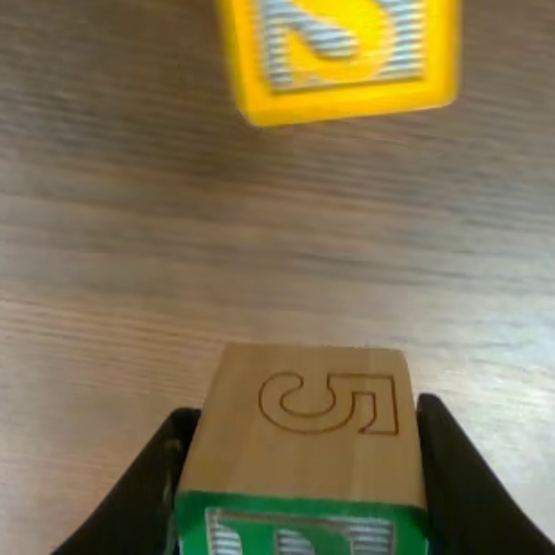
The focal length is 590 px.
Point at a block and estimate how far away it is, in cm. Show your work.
Pixel: (302, 476)
Edges: (191, 449), (419, 449)
Size in the image = 419 - 191 = 228 px
Actual size ≈ 3.0 cm
Depth = focal length · actual size / size in the image = 590 · 3.0 / 228 = 7.8 cm
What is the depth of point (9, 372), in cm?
14.3
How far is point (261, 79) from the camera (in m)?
0.08
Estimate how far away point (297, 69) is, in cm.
8.0
